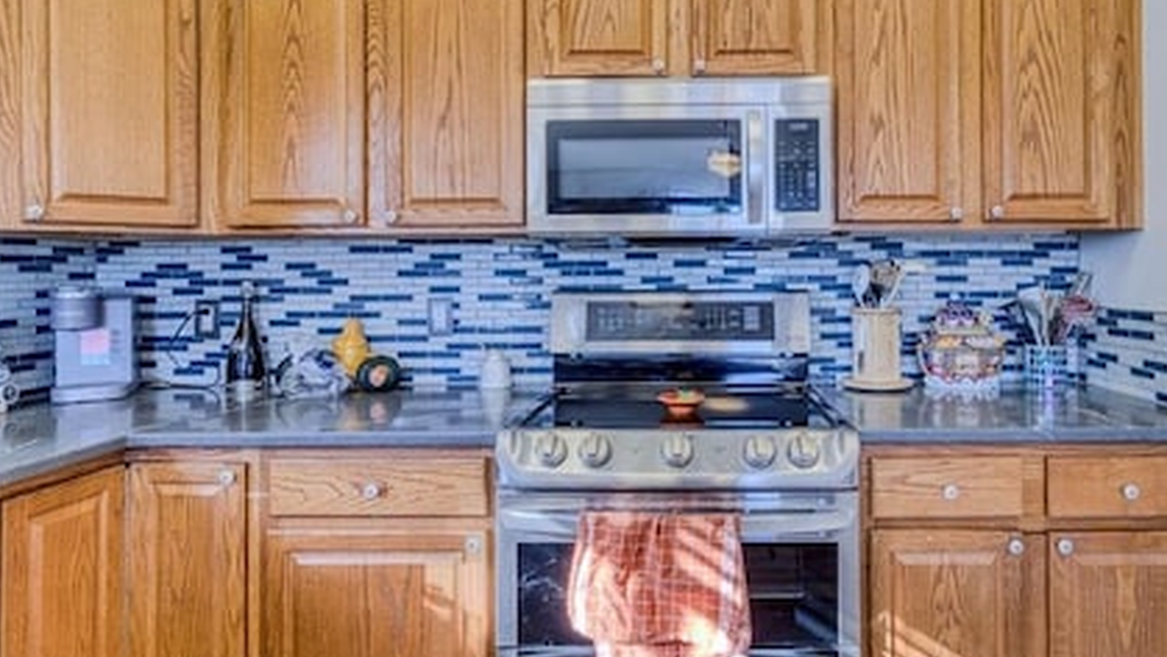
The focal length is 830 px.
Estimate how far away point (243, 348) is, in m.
2.438
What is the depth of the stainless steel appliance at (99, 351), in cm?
227.9
